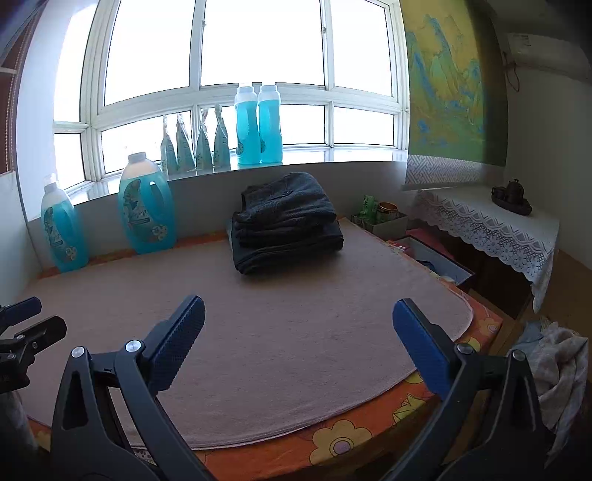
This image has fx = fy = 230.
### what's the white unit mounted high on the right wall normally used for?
cooling or heating the room

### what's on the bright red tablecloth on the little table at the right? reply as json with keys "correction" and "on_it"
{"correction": "the tablecloth is white and lacy, not bright red", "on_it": "a small dark object on a dark round base"}

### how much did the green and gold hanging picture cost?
i can't tell its price from the photo.

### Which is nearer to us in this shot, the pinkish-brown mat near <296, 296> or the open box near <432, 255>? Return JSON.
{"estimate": "pinkish-brown mat"}

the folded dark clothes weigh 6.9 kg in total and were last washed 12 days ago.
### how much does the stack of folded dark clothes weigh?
the folded dark clothes weigh 6.9 kg.

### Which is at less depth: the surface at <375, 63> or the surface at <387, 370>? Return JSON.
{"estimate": "surface at <387, 370>"}

